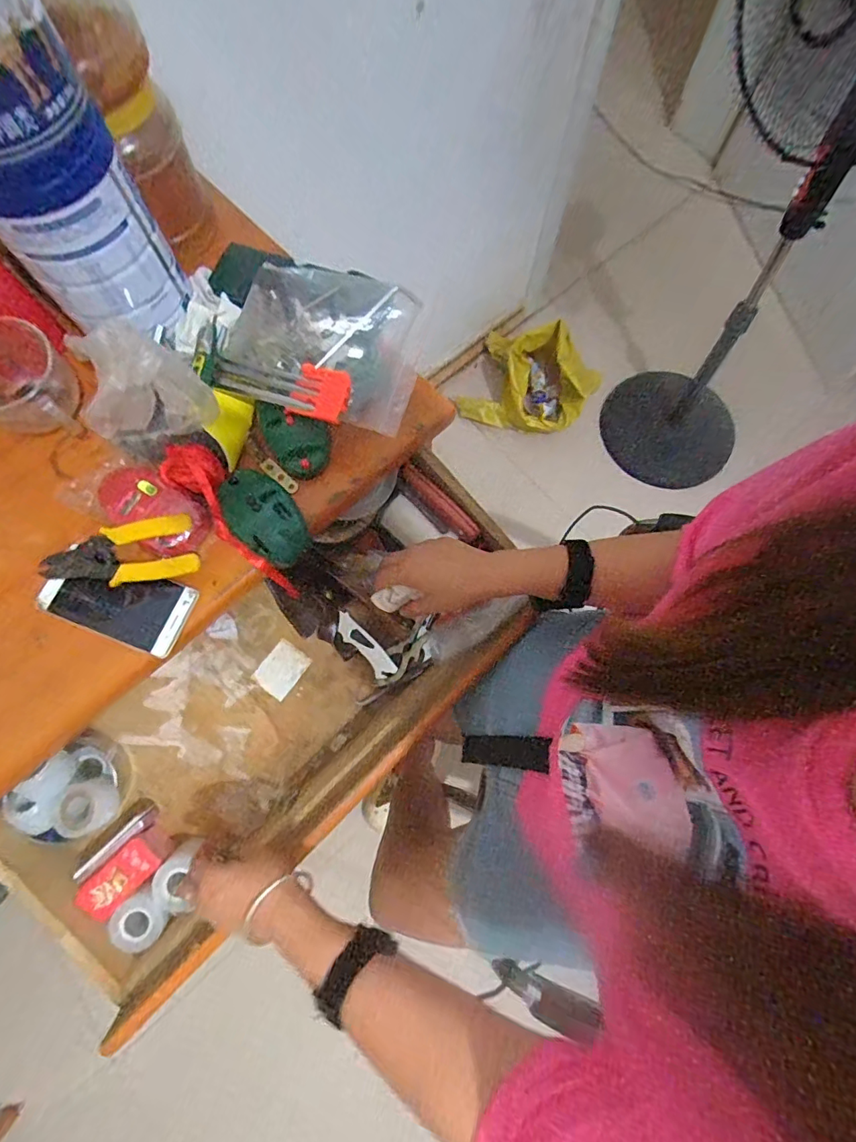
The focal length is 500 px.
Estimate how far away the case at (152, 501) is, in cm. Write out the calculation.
Edges: (102, 479), (202, 543)
True size ≈ 11.7 cm
Size in pixels = √((202 − 102)² + (543 − 479)²) = 119 px
Depth = focal length × true size ÷ size in pixels = 500 × 11.7 ÷ 119 = 49.2 cm
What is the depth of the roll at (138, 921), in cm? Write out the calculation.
Edges: (114, 946), (159, 903)
True size ≈ 6.8 cm
Size in pixels = √((159 − 114)² + (946 − 903)²) = 62 px
Depth = focal length × true size ÷ size in pixels = 500 × 6.8 ÷ 62 = 54.8 cm
